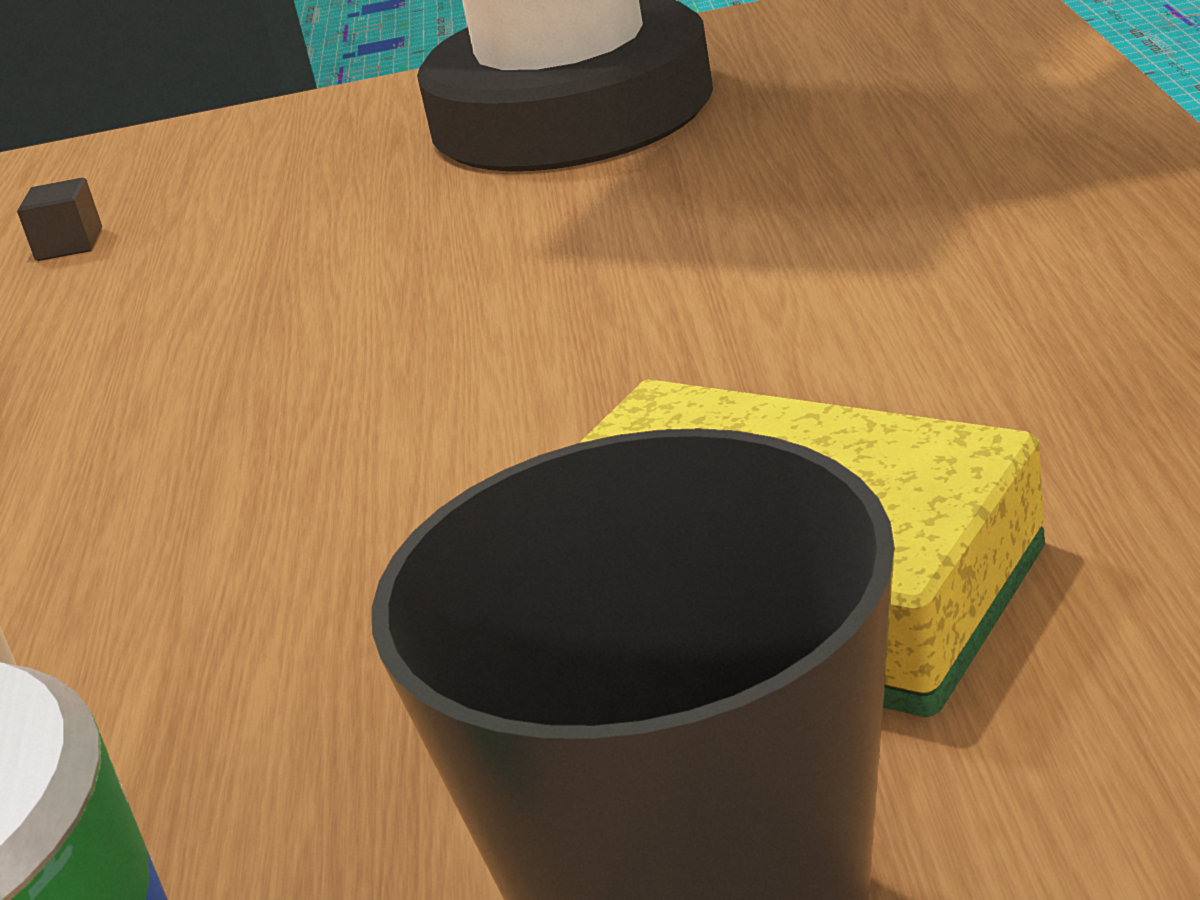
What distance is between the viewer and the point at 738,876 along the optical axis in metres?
0.299

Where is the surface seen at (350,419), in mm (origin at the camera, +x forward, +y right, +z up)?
(574, -80, 10)

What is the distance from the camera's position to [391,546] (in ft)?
1.655

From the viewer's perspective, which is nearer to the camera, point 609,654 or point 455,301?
point 609,654

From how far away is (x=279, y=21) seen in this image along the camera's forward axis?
7.695 feet

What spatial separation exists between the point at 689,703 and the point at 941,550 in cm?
7.1

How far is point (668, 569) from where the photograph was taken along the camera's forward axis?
1.181ft

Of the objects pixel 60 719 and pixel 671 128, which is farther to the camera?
pixel 671 128

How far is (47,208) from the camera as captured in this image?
0.730m

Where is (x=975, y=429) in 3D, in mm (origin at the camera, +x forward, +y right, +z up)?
(441, 92, 5)

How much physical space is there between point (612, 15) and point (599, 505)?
42.0 cm

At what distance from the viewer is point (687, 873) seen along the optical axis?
0.970 ft

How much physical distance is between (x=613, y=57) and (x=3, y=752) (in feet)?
1.683

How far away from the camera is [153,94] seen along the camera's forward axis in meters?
2.248

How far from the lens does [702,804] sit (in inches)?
11.25

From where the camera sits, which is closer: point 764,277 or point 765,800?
point 765,800

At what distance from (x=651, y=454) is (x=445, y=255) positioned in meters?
0.338
